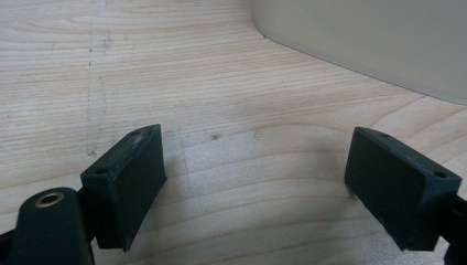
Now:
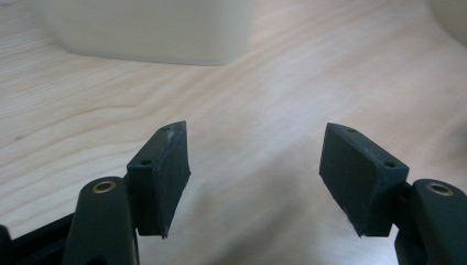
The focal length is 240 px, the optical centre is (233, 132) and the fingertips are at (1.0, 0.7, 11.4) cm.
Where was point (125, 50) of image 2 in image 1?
[347, 54]
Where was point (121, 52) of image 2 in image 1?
[340, 55]
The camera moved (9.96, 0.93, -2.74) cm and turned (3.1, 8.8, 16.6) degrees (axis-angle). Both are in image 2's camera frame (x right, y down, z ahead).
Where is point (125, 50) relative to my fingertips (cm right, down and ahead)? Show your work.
Match in image 1: (347, 54)
Lens distortion: small
Corrected for the turn = (347, 54) rotated by (-3.1, -8.8, -16.6) degrees = (281, 49)
Parallax in x = 281 − 125 = 156 px
Pixels from centre = 281 − 233 = 48 px
Depth = (focal length × move right − pixels from centre × move ahead) ÷ parallax = (240 × 9.96 − 48 × (-2.74)) ÷ 156 = (2390.4 − (-131.52)) ÷ 156 = 2521.92 ÷ 156 = 16.2 cm
Right of the camera = (x − centre x) × depth ÷ focal length = (125 − 233) × 16.2 ÷ 240 = -7.3 cm
Down from the camera = (y − centre y) × depth ÷ focal length = (50 − 132) × 16.2 ÷ 240 = -5.5 cm
Offset = (right, down, depth) − fingertips = (-7.3, -5.5, 16.2) − (1.0, 0.7, 11.4) = (-8.3, -6.2, 4.8) cm
Between the fingers? no
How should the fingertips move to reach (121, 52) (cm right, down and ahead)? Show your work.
Match in image 1: (340, 55)
Lens distortion: small
Corrected for the turn = (340, 55) rotated by (-3.1, -8.8, -16.6) degrees = (275, 52)
Parallax in x = 275 − 121 = 154 px
Pixels from centre = 275 − 233 = 42 px
Depth = (focal length × move right − pixels from centre × move ahead) ÷ parallax = (240 × 9.96 − 42 × (-2.74)) ÷ 154 = (2390.4 − (-115.08)) ÷ 154 = 2505.48 ÷ 154 = 16.3 cm
Right of the camera = (x − centre x) × depth ÷ focal length = (121 − 233) × 16.3 ÷ 240 = -7.6 cm
Down from the camera = (y − centre y) × depth ÷ focal length = (52 − 132) × 16.3 ÷ 240 = -5.4 cm
Offset = (right, down, depth) − fingertips = (-7.6, -5.4, 16.3) − (1.0, 0.7, 11.4) = (-8.6, -6.1, 4.9) cm
Between the fingers? no
